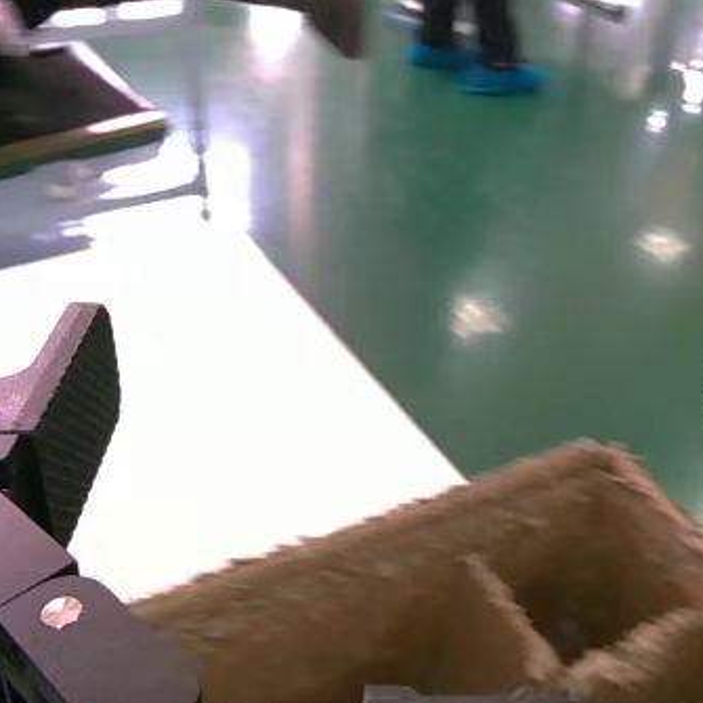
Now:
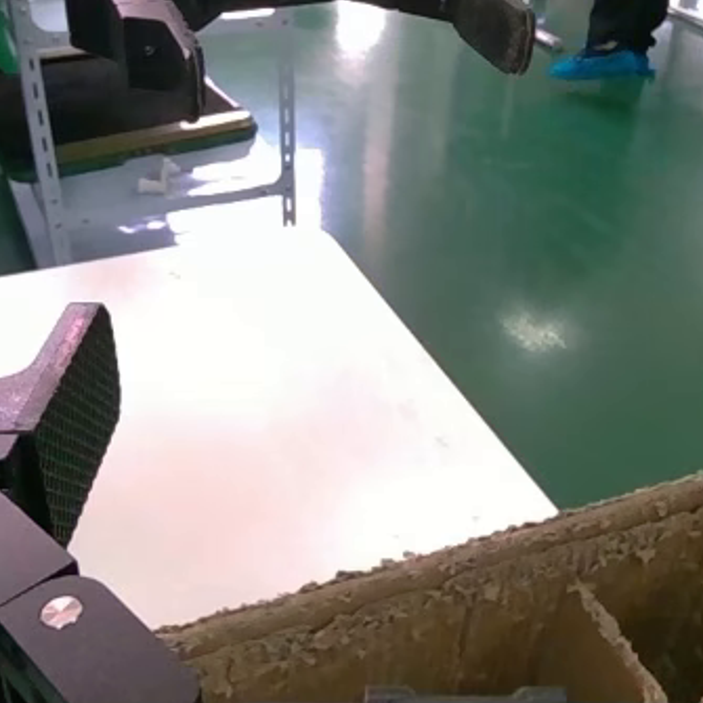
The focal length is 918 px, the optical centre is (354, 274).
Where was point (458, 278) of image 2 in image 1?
[382, 268]
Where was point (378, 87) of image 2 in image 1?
[296, 82]
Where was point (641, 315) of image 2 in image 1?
[562, 295]
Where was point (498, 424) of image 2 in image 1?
[427, 411]
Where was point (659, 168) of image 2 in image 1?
[575, 151]
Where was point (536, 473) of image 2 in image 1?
[454, 455]
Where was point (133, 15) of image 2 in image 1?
out of view
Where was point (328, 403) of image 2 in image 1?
[244, 399]
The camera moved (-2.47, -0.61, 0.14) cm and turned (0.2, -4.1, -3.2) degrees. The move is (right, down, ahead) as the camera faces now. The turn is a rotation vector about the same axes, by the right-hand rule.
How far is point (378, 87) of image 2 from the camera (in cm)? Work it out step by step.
Same point in image 1: (296, 82)
Lens distortion: small
With the camera's turn undone = (296, 82) rotated by (-0.2, 4.1, 3.2) degrees = (372, 85)
Parallax in x = 372 − 378 = -6 px, too small to triangulate
Depth by eye ≈ 343.0 cm
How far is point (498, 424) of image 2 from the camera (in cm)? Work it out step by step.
Same point in image 1: (427, 411)
Lens distortion: small
With the camera's turn undone = (427, 411) rotated by (-0.2, 4.1, 3.2) degrees = (486, 421)
Parallax in x = 486 − 498 = -12 px
Pixels from centre = 486 − 354 = 132 px
Depth = (focal length × move right − pixels from centre × move ahead) ÷ parallax = (918 × (-2.47) − 132 × 0.14) ÷ (-12) = (-2267.46 − 18.48) ÷ (-12) = -2285.94 ÷ (-12) = 190.5 cm
